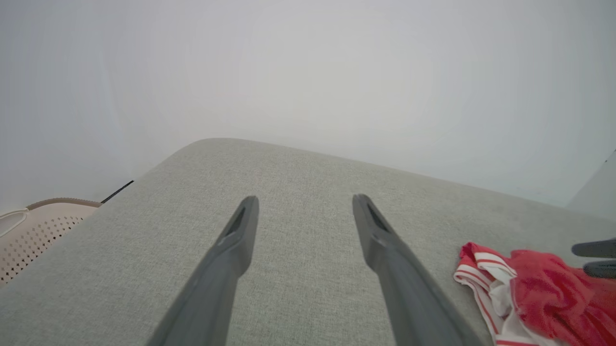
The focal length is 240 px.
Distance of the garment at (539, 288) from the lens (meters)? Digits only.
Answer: 0.171
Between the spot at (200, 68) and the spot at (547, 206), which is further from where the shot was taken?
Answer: spot at (200, 68)
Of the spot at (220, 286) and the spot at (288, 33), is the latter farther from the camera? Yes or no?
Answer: Yes.
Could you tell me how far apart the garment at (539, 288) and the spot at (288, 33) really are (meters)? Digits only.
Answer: 0.584
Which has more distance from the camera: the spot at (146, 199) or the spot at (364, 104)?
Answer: spot at (364, 104)
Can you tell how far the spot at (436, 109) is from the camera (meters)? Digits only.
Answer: 0.582
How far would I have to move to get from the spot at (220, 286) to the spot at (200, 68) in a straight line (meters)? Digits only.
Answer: 0.656
